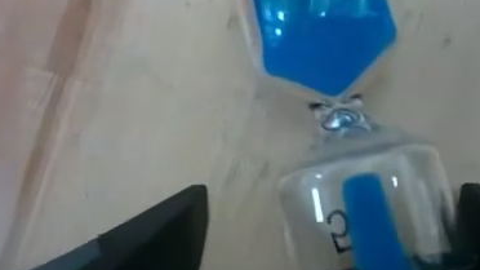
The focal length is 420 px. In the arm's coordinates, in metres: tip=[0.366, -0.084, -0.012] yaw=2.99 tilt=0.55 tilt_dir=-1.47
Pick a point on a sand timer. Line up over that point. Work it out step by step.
Sand timer: at (327, 85)
Going straight down, the gripper lands at: (336, 200)
Gap right in the picture ≈ -0.001 m
Gap up in the picture ≈ 0.025 m
Picture right, in the arm's axes = (cos(yaw), sin(yaw)) = (cos(2.99), sin(2.99)) = (-0.989, 0.151)
Picture up, in the arm's axes = (-sin(yaw), cos(yaw)) = (-0.151, -0.989)
Move = gap right * picture right + gap up * picture up = -0.001 * (-0.989, 0.151) + 0.025 * (-0.151, -0.989) = (-0.003, -0.025) m
New position = tip + move = (0.366, -0.084) + (-0.003, -0.025) = (0.363, -0.109) m
Length of the move = sqrt((-0.003)^2 + (-0.025)^2) = 0.025 m
Already lined up (within 0.02 m)? 0.025 >= 0.02, so no
